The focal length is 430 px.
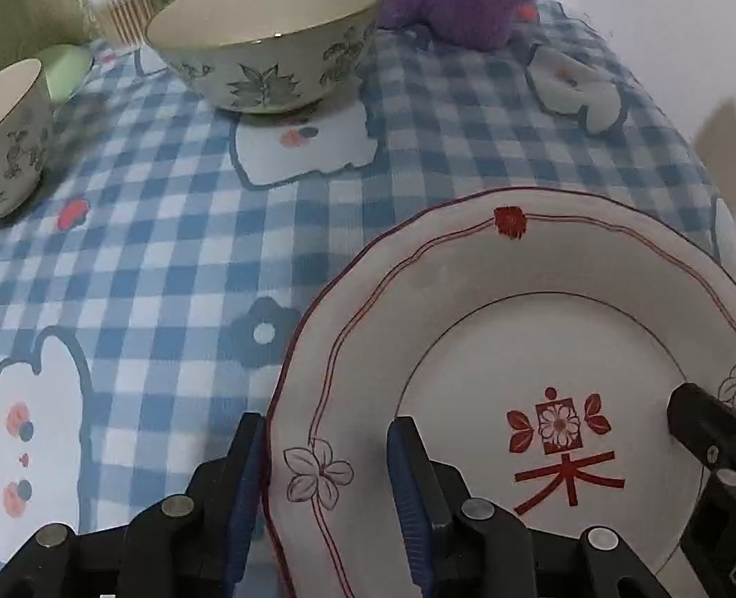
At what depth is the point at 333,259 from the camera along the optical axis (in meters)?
0.173

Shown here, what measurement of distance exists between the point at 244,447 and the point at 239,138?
177 millimetres

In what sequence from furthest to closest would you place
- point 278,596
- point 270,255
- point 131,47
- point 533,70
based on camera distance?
point 131,47
point 533,70
point 270,255
point 278,596

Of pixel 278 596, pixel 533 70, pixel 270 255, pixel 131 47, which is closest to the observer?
pixel 278 596

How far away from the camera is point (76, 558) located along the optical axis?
0.054 meters

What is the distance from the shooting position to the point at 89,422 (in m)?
0.139

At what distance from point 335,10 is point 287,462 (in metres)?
0.228

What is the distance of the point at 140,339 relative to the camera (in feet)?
0.516

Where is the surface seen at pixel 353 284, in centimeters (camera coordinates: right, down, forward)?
(-0.4, -0.4, 13.0)

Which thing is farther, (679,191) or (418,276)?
(679,191)

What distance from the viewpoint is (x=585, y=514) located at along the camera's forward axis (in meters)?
0.112

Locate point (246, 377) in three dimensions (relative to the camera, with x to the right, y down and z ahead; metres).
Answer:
(-0.044, 0.029, 0.149)

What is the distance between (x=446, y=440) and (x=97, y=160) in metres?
0.248

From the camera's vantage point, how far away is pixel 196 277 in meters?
0.171

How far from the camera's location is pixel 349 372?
0.400ft

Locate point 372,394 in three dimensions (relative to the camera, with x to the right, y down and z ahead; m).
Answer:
(0.001, 0.028, 0.125)

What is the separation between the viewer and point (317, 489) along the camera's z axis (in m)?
0.101

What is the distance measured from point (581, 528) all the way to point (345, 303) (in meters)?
0.106

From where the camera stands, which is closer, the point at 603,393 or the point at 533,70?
the point at 603,393

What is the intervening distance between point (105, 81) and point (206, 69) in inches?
7.58

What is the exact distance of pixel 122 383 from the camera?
0.485ft

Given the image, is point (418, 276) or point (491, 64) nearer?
point (418, 276)

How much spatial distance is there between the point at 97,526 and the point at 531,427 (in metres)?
0.159
